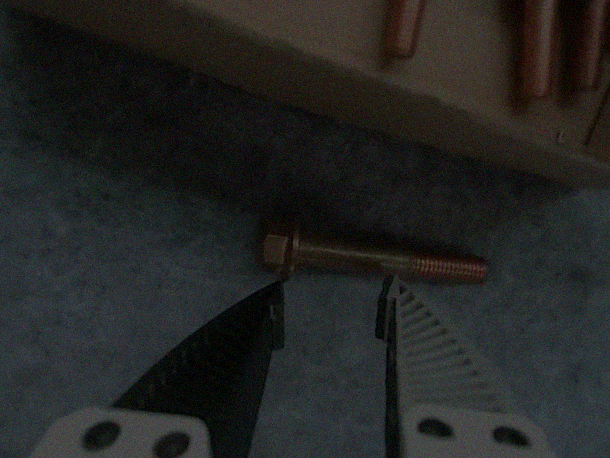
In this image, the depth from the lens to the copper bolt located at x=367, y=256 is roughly 13 cm.
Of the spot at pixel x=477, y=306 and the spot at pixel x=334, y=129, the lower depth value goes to the spot at pixel x=334, y=129.
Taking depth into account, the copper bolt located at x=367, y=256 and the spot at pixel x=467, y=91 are 6 cm apart.
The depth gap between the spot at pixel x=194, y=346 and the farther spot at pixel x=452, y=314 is 4 cm.
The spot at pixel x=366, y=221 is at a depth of 13 cm.
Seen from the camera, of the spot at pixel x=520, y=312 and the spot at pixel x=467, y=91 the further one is the spot at pixel x=520, y=312.
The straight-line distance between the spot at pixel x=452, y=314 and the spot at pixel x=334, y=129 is 7 cm.
